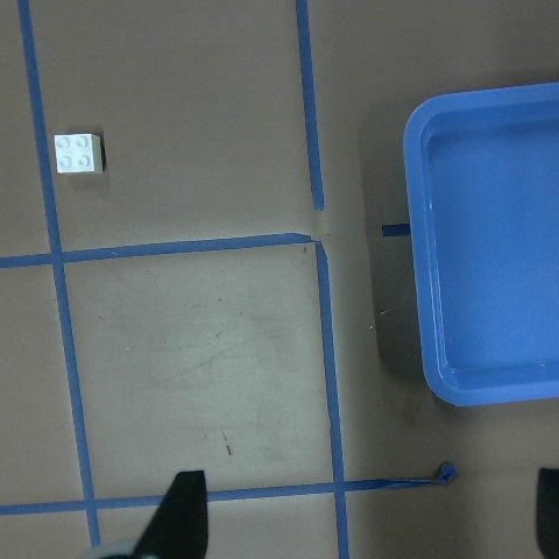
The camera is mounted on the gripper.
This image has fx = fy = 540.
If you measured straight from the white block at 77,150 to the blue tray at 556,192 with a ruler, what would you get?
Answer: 426 mm
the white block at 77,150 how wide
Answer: 37 mm
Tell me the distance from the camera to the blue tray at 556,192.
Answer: 487 mm
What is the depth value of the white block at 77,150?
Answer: 471 mm
